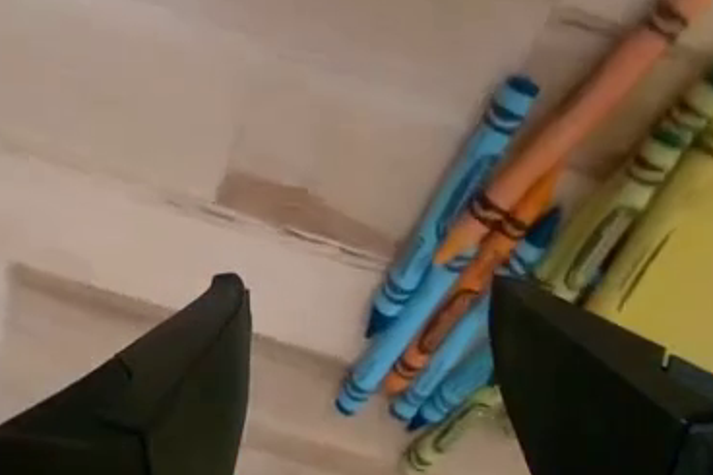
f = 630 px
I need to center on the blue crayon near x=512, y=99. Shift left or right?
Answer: right
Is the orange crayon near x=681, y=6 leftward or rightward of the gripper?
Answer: right
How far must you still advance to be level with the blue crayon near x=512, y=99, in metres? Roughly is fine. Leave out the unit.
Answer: 0.06
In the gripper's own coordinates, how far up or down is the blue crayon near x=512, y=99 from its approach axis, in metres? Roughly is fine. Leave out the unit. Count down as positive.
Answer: -0.02
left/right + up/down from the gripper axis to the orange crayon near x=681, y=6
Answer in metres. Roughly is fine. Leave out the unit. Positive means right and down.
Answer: [0.08, -0.05]
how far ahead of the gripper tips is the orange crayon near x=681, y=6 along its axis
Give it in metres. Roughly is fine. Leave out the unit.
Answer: 0.06
